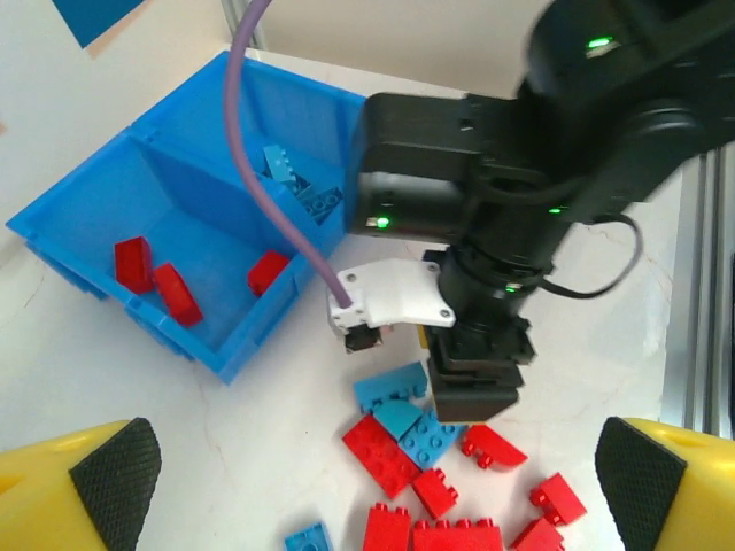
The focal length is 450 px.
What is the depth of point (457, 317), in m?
0.28
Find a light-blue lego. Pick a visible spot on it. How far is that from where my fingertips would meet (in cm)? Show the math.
Where the fingertips would meet: pixel (375, 442), depth ~ 9.4 cm
Light-blue lego: pixel (407, 381), depth ~ 39.0 cm
Ahead = object depth - fingertip depth = 39.0 - 9.4 = 29.6 cm
Right of the fingertips ~ 3.2 cm
Down from the fingertips ~ 5.7 cm
Total distance = sqrt(ahead**2 + right**2 + down**2) = sqrt(29.6**2 + 3.2**2 + 5.7**2) = 30.3 cm
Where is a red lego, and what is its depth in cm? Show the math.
Pixel: (392, 467)
Opposite edges: (355, 426), (406, 485)
Size in the image = sqrt((406 - 355)**2 + (485 - 426)**2) = 78 px
Actual size ~ 6.2 cm
Depth = focal length * actual size / size in the image = 450 * 6.2 / 78 = 35.8 cm
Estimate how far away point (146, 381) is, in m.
0.44
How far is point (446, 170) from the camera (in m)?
0.20
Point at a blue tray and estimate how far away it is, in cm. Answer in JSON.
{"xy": [164, 184], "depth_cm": 51.3}
